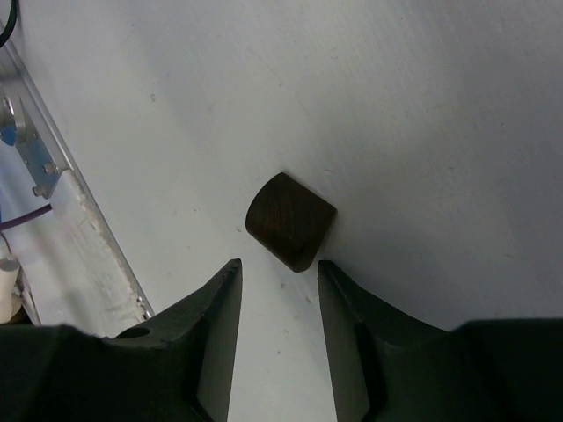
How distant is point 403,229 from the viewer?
0.121 metres

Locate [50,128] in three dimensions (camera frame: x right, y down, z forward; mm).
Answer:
(-204, -75, 293)

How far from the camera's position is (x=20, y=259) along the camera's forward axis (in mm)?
593

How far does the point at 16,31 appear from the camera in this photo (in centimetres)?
27.6

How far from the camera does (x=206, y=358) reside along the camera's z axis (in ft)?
0.245

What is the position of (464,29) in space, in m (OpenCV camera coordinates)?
(0.046, -0.049, 0.089)

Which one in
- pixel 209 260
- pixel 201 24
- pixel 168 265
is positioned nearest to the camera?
pixel 201 24

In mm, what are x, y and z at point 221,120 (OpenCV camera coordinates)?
(-31, -45, 160)

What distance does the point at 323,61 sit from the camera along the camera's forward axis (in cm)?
11.7

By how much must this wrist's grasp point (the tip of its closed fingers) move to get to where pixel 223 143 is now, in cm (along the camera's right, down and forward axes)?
(-3.0, -5.3, 1.6)

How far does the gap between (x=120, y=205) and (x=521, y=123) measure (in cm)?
25.8

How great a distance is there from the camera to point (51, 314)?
0.583 metres

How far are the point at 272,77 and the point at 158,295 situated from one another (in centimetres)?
21.2

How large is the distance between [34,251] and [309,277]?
505 mm

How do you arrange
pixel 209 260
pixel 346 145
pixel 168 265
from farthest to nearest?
1. pixel 168 265
2. pixel 209 260
3. pixel 346 145

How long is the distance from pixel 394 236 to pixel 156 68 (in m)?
0.145

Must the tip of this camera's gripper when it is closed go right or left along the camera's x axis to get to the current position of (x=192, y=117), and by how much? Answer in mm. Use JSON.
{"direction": "left", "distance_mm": 47}

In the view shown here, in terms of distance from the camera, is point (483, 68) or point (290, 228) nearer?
point (483, 68)

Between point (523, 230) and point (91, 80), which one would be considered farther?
point (91, 80)

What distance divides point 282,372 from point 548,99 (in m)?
0.184

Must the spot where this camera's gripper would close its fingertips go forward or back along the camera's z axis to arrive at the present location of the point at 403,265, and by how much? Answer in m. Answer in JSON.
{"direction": "back", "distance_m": 0.023}

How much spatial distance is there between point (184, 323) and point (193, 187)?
0.125m

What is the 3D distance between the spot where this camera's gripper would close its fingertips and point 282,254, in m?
0.010

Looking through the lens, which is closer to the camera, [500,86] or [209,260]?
[500,86]

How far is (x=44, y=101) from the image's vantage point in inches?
11.31

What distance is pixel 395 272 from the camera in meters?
0.130

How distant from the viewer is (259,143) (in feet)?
0.492
